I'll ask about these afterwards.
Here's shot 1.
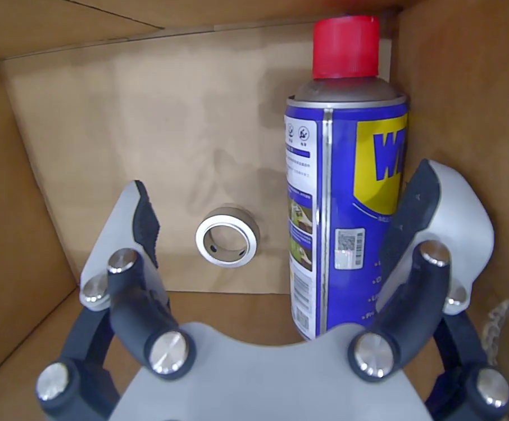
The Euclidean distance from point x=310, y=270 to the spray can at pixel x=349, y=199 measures 52 mm.
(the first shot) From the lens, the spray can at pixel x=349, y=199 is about 130 mm away.
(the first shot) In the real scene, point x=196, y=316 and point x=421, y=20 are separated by 264 mm, point to point.
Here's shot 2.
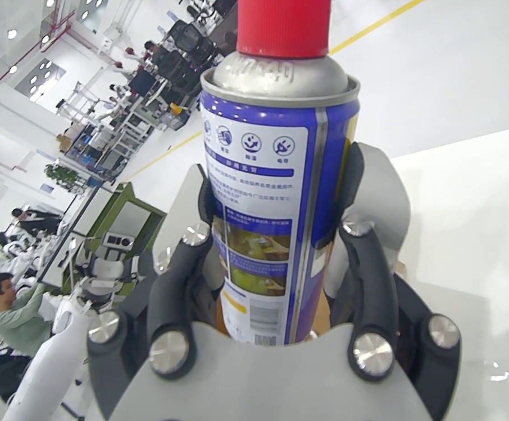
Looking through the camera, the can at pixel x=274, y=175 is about 92 mm away.
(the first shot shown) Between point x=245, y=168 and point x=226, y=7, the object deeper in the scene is point x=245, y=168.
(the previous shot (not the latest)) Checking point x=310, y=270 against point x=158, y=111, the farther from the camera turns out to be point x=158, y=111.
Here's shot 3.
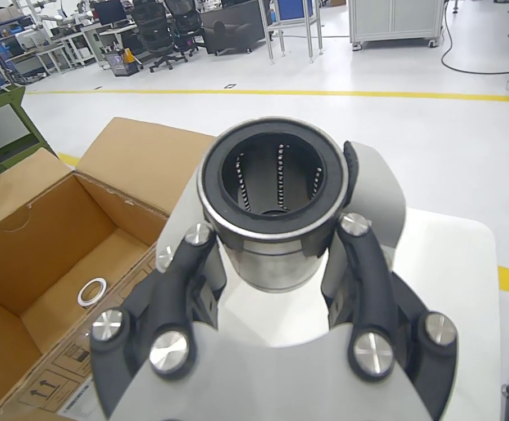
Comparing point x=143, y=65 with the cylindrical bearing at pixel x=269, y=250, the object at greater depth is point x=143, y=65.
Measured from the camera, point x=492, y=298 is 320 mm away.
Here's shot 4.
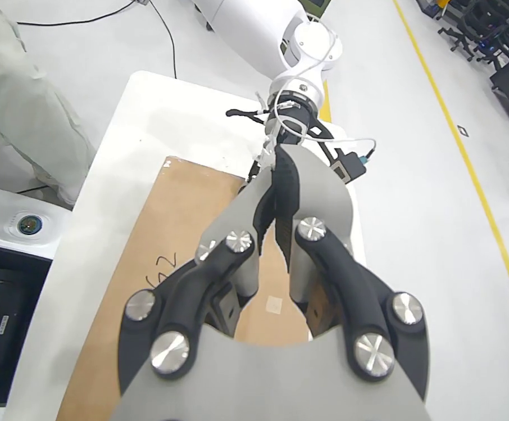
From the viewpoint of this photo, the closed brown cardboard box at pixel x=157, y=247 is 339 mm away.
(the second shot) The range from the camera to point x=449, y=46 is 1219 mm.
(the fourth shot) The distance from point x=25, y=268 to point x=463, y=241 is 2095 mm.
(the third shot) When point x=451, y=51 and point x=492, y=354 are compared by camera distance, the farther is point x=451, y=51.
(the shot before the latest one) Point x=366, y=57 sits 2478 mm from the camera.
